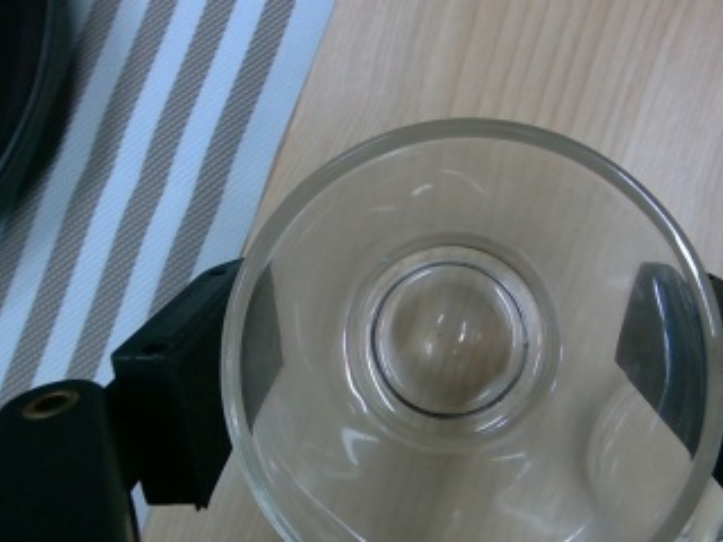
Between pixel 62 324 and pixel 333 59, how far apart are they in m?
0.14

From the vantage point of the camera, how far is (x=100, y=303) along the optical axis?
18.9 cm

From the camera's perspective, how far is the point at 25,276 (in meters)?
0.20

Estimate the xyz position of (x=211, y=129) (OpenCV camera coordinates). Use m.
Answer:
(-0.055, -0.052, 0.186)

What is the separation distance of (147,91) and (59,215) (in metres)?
0.06

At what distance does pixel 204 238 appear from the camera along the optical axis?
0.602 feet

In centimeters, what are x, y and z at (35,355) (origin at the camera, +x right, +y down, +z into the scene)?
(-12.0, 3.1, 19.2)

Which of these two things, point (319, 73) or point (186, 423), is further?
point (319, 73)

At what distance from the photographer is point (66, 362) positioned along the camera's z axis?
0.623 ft

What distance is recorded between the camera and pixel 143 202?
7.44 inches

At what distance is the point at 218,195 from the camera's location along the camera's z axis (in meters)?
0.18

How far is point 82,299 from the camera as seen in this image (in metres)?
0.19

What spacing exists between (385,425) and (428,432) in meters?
0.01

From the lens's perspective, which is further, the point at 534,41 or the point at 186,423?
the point at 534,41

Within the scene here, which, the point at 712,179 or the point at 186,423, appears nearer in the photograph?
the point at 186,423

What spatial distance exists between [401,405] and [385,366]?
1.3 cm

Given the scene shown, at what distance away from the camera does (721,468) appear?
0.238ft
